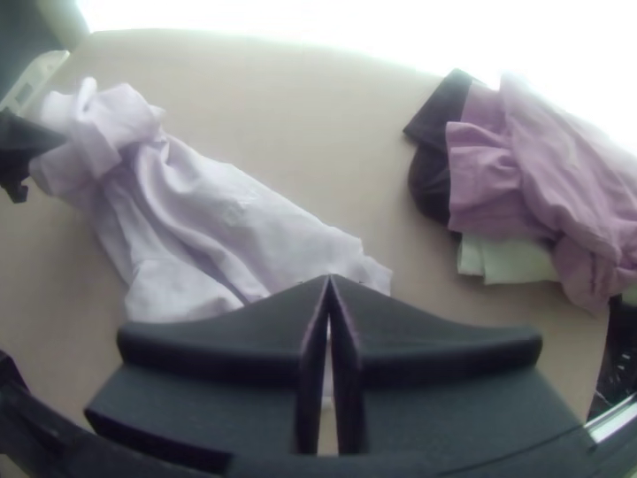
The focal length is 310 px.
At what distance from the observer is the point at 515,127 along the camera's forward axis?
0.707 ft

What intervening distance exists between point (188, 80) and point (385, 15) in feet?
1.169

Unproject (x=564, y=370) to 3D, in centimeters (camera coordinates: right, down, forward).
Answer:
(25.9, 15.4, 22.4)

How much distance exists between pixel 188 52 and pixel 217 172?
0.334 metres

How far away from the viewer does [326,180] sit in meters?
0.316

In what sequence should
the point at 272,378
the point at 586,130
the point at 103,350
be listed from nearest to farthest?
the point at 272,378
the point at 586,130
the point at 103,350

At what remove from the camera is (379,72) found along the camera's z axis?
0.369 metres

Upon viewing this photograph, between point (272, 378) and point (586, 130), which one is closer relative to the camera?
point (272, 378)

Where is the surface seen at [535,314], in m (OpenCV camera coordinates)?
(0.222, 0.086, 0.250)

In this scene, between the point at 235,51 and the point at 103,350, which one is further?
the point at 235,51

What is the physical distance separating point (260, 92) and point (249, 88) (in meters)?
0.020

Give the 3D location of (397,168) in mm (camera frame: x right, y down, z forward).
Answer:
(86, -75, 316)

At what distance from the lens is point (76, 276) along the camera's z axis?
29.3 centimetres

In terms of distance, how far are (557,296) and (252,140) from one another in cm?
39.6

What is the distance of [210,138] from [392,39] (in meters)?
0.322

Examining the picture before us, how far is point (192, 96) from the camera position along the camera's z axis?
0.376m

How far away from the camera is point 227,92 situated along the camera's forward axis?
0.373 m

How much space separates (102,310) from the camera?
0.279 metres

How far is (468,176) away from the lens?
234mm

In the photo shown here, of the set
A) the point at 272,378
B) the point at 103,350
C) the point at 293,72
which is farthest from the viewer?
the point at 293,72

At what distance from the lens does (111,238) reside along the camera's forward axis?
0.939ft

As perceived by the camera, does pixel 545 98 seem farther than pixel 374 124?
No

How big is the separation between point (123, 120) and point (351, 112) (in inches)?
10.20
